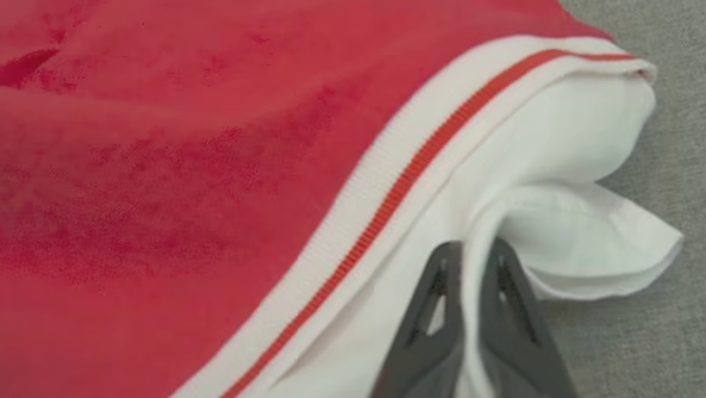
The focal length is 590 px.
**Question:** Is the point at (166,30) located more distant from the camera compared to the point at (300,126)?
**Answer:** Yes.

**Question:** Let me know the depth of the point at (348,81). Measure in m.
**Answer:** Approximately 0.165 m.

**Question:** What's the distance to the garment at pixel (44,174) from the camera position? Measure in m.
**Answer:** Approximately 0.179 m.

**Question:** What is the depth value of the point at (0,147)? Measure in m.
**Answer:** Approximately 0.180 m.

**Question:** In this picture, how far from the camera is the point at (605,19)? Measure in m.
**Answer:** Approximately 0.177 m.

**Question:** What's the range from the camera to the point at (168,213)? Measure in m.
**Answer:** Approximately 0.174 m.

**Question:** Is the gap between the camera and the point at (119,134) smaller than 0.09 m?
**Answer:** No.

